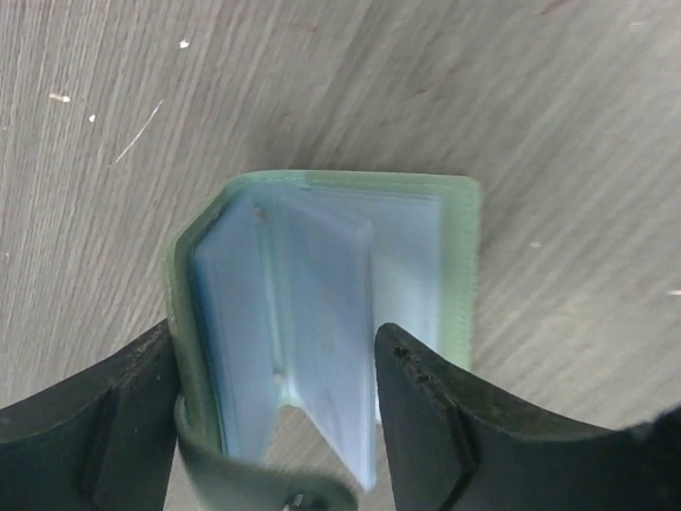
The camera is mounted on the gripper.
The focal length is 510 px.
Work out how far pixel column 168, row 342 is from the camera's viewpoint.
Close to 0.122 m.

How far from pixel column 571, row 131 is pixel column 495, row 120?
I'd say 0.021 m.

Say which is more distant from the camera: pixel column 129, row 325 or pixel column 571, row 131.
It's pixel column 129, row 325.

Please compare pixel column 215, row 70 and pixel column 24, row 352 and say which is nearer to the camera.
Pixel column 215, row 70 is the nearer one.

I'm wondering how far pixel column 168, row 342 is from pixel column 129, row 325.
Just about 0.136 m.

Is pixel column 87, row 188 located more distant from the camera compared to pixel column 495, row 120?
Yes

